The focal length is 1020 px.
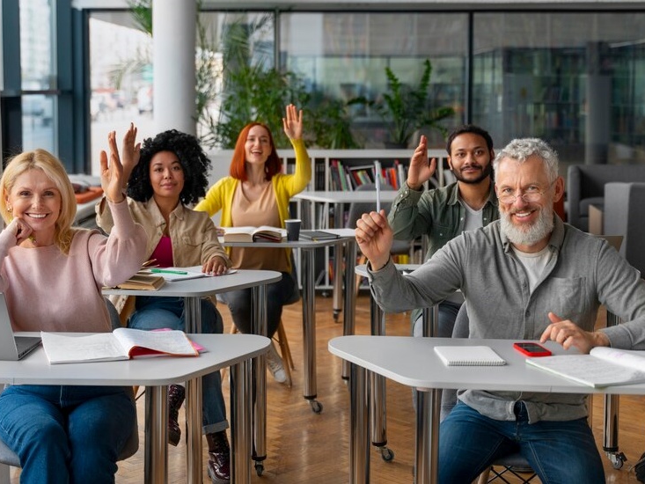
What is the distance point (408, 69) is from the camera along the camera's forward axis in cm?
1048

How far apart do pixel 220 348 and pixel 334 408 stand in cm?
223

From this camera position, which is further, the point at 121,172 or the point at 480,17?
the point at 480,17

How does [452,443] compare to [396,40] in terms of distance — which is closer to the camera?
[452,443]

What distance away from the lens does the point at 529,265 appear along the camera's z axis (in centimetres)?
282

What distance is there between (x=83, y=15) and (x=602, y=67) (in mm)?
5373

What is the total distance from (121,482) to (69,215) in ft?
4.00

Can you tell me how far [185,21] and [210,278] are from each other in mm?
4074

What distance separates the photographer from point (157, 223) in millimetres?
4214

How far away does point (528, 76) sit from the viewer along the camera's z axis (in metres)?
10.8

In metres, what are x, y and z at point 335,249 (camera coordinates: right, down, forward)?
(0.08, 0.05, 6.44)

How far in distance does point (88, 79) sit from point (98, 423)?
25.8 ft

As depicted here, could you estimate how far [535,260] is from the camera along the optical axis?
2.81 m

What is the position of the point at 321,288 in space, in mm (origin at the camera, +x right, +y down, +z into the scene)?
(-7, 360, 7922)

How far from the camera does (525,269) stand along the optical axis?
2811 millimetres

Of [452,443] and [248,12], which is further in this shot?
[248,12]

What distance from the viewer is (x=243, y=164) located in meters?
5.29

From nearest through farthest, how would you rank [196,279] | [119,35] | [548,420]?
[548,420] → [196,279] → [119,35]

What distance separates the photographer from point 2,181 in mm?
2987

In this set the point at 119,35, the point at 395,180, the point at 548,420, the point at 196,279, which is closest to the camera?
the point at 548,420

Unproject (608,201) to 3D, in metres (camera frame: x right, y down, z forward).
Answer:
(2.44, -0.35, 8.67)

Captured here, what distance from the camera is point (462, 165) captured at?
4.03 m

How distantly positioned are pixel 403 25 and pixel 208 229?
21.9 ft
